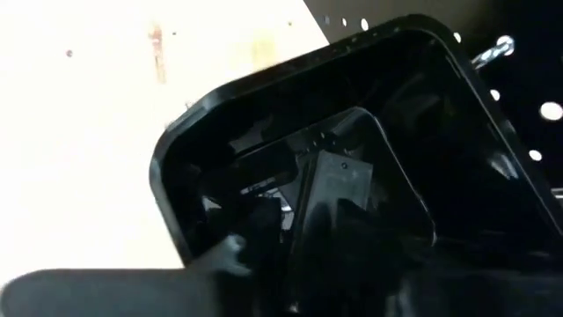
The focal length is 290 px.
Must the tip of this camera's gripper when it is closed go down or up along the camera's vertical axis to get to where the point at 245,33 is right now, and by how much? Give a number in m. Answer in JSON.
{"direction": "up", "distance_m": 0.111}

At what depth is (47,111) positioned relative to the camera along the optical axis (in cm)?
18.1

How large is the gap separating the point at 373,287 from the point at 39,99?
0.223 meters

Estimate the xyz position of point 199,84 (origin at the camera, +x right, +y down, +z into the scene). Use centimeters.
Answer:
(-5.7, -5.2, 19.4)

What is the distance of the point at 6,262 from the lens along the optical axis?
0.523 ft

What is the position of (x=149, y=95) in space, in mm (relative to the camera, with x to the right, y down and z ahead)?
(-89, -43, 189)

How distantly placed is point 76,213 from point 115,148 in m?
0.045

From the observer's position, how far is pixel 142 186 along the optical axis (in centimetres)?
17.6

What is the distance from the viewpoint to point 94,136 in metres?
0.180

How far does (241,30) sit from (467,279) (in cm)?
20.8

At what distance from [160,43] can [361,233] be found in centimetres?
19.0

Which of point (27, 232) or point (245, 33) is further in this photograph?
point (245, 33)

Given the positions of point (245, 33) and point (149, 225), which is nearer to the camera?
point (149, 225)

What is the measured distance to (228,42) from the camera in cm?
20.4

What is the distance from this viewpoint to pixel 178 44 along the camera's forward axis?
0.200m

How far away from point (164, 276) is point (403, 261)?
48mm

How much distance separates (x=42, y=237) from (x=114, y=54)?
0.407ft

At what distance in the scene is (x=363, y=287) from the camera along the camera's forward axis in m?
0.080

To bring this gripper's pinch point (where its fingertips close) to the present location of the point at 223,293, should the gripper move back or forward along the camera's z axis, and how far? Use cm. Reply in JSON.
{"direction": "back", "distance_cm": 7.2}

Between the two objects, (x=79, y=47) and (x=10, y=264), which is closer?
(x=10, y=264)

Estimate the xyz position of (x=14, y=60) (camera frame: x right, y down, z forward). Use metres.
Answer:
(-0.177, -0.066, 0.186)

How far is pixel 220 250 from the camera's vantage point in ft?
0.211

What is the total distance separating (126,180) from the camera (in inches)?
6.91

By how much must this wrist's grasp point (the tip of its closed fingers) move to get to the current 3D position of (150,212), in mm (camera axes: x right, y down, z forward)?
(-91, 14, 64)

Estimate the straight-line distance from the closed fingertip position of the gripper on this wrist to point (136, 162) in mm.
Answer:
125
